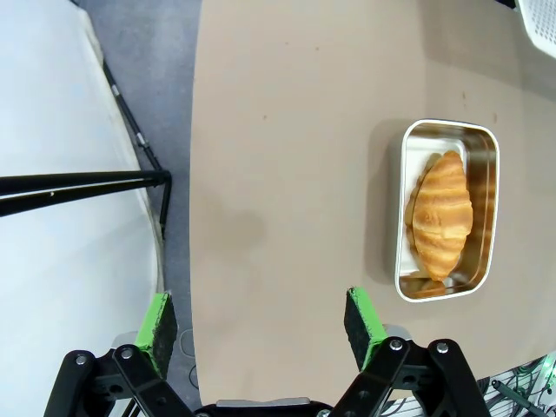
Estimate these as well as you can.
Of the filled container at pixel (447, 213) and point (194, 300), the one farther from the camera is point (194, 300).
The actual distance between the filled container at pixel (447, 213) and point (150, 197) is close to 1062 millimetres.
Of point (422, 340) and point (183, 274), the one in front from the camera's view is point (422, 340).
From the camera's viewpoint, the closer of point (115, 71) and point (459, 111) is point (459, 111).
Point (347, 354) is at a depth of 366 millimetres.
